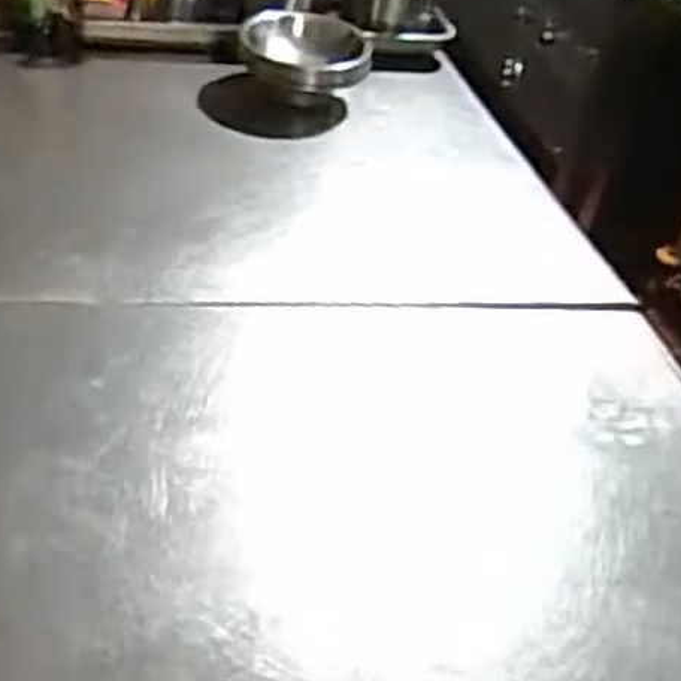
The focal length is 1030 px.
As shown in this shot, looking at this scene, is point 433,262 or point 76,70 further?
point 76,70

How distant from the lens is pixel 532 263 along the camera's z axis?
1.177m

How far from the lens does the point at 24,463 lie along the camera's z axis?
2.653ft

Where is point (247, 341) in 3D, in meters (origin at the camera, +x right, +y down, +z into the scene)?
(-0.089, 0.000, 0.970)

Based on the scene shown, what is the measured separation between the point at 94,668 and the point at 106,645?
0.017m

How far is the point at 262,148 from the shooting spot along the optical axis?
1.307 meters

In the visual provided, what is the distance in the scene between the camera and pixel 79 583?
2.378 ft

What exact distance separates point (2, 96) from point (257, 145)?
35.1 cm

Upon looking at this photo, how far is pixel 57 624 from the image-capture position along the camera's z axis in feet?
2.286

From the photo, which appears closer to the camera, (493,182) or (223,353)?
(223,353)

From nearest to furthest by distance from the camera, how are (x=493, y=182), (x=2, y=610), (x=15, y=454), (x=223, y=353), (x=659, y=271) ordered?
(x=2, y=610) < (x=15, y=454) < (x=223, y=353) < (x=493, y=182) < (x=659, y=271)

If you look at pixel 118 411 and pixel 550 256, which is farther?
pixel 550 256

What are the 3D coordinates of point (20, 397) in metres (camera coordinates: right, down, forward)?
(-0.278, 0.050, 0.869)

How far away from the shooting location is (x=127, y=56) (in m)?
1.425

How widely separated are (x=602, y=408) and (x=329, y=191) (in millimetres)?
413

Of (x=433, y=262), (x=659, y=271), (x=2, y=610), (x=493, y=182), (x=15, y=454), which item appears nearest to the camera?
(x=2, y=610)

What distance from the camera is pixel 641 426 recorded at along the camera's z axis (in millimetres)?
991

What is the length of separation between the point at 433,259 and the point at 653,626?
1.556 feet

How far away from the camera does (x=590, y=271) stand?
1207 mm

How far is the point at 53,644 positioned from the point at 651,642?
1.461 ft

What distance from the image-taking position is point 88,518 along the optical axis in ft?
2.541

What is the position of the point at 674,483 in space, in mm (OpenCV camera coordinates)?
(284, 122, 939)

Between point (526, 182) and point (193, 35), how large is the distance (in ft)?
1.645
